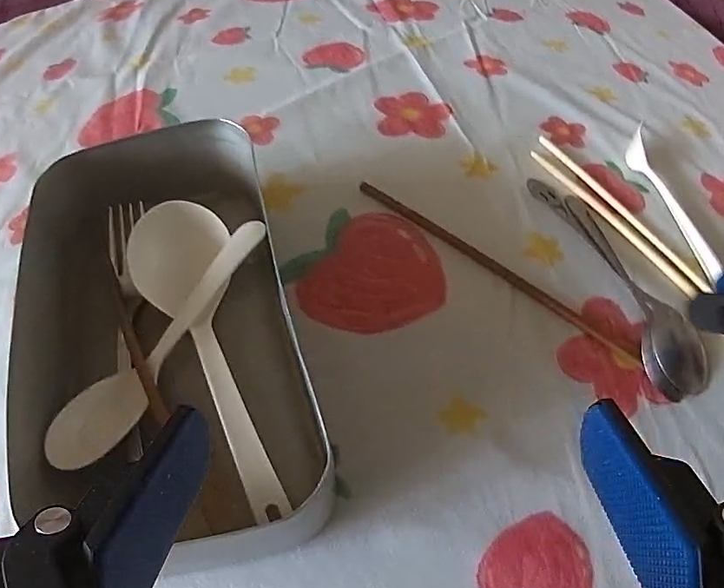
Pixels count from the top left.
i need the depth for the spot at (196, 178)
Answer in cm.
Approximately 28.7 centimetres.
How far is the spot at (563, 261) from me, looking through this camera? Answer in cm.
Approximately 28.1 centimetres.
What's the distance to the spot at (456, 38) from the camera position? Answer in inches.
Approximately 16.6 inches.
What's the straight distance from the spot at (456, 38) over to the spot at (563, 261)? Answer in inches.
Approximately 9.9 inches.
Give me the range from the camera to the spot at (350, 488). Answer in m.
Approximately 0.213 metres.
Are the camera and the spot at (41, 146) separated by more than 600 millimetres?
No.
